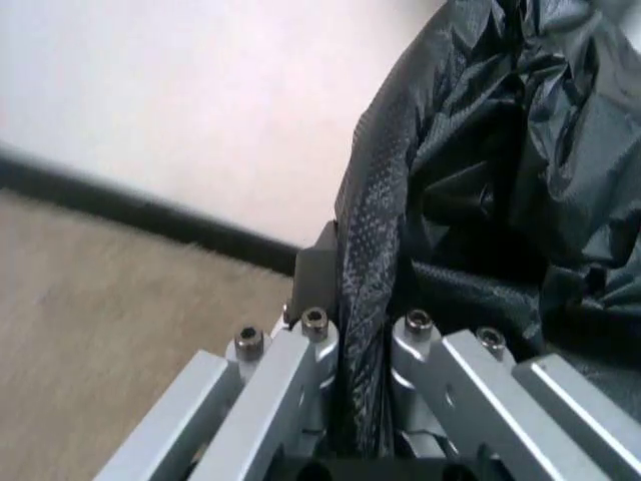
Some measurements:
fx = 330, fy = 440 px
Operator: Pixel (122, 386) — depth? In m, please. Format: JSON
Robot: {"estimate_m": 0.383}
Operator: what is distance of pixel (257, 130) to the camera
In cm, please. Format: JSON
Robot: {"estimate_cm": 44.9}
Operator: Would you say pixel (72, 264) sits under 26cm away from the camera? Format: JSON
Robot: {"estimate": false}
